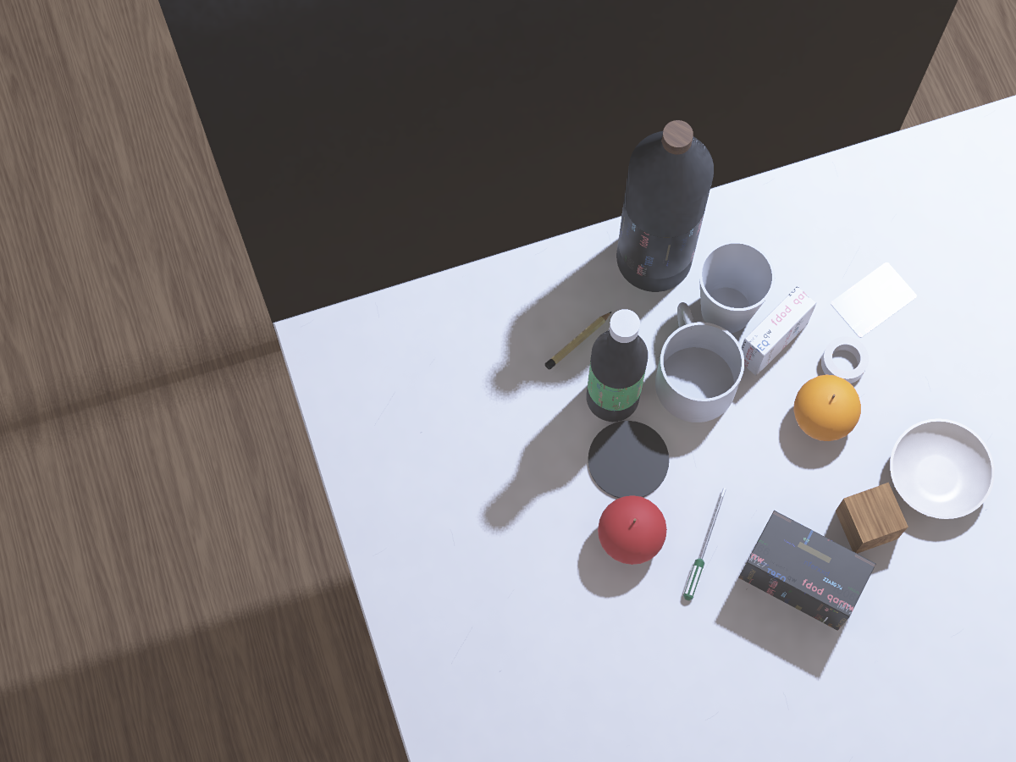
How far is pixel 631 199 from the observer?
73.93 inches

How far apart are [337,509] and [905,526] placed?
0.616 metres

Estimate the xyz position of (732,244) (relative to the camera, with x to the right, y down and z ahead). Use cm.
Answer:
(24.7, -15.0, 196.6)

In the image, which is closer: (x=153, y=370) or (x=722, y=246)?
(x=722, y=246)

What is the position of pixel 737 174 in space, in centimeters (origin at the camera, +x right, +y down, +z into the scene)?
(35.5, -31.9, 276.8)

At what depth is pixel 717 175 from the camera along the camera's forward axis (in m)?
2.746

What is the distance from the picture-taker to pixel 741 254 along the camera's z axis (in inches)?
78.10

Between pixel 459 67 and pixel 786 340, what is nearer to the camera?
pixel 786 340

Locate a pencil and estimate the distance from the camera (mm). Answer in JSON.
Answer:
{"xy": [577, 341], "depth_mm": 2027}

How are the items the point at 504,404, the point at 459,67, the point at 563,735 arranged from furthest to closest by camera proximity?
the point at 459,67 > the point at 504,404 > the point at 563,735

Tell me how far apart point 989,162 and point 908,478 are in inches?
16.09

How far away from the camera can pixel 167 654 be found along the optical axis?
2668 millimetres

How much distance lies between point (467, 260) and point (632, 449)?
81.3 cm

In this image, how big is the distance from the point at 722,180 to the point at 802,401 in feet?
2.889

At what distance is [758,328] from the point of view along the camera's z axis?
1969 mm

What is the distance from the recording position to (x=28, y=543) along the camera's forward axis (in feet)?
8.939

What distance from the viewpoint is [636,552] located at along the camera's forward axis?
1899mm

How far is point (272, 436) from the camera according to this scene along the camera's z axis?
2.780m
